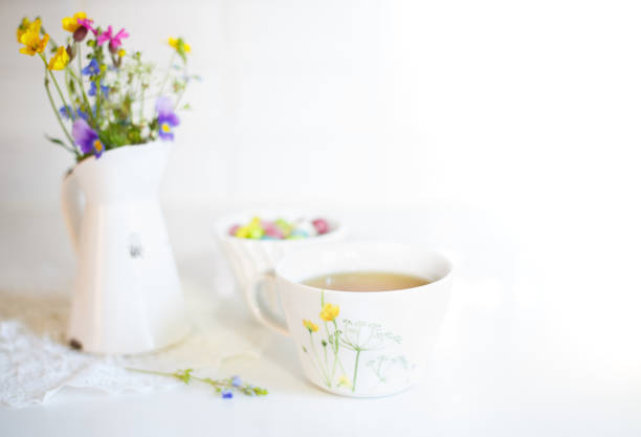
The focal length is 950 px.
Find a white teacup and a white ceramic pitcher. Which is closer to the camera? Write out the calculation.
White teacup: at (359, 318), depth ≈ 55.2 cm
White ceramic pitcher: at (123, 254), depth ≈ 64.0 cm
Comparison: 55.2 < 64.0
Closer to the camera: white teacup
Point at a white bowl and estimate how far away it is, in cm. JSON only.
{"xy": [267, 249], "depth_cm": 67.2}
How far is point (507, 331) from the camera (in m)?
0.674
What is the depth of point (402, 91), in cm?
85.9
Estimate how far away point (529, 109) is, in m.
0.840
